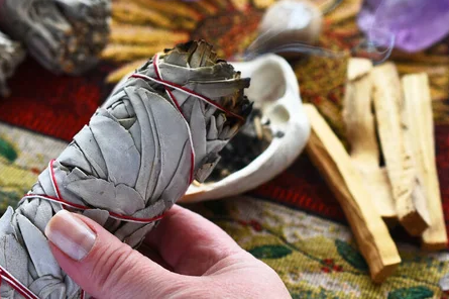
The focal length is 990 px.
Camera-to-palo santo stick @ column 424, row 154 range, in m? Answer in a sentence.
The camera is 0.417 m from the palo santo stick @ column 424, row 154.
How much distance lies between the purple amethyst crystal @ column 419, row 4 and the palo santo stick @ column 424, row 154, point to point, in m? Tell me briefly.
Roughly 0.089 m in a straight line.
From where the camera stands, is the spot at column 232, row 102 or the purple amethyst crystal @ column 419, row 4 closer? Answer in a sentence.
It's the spot at column 232, row 102.
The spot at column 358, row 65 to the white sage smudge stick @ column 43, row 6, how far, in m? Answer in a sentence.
It's about 0.144 m.
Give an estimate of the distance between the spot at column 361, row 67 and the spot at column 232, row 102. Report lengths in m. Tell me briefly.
About 0.129 m, straight-line.
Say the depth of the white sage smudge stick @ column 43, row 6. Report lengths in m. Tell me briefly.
About 0.443 m.
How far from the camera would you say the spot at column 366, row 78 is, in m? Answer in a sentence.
Its depth is about 0.445 m.
